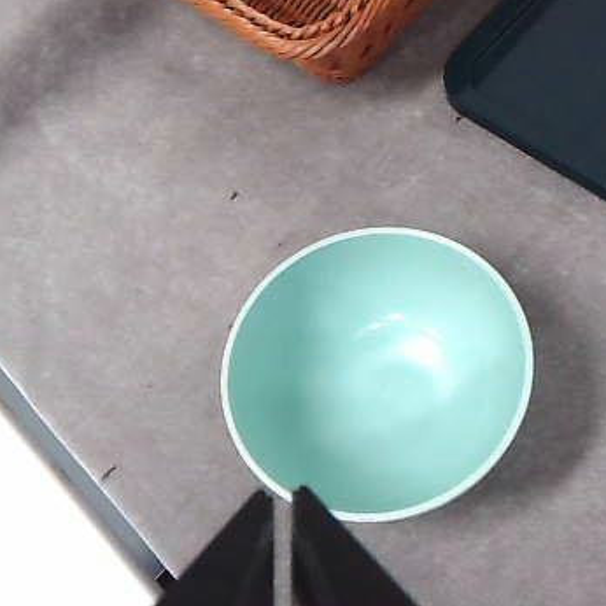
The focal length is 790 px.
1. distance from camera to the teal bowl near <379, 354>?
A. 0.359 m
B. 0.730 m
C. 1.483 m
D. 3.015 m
A
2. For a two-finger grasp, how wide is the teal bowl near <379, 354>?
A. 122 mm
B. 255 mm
A
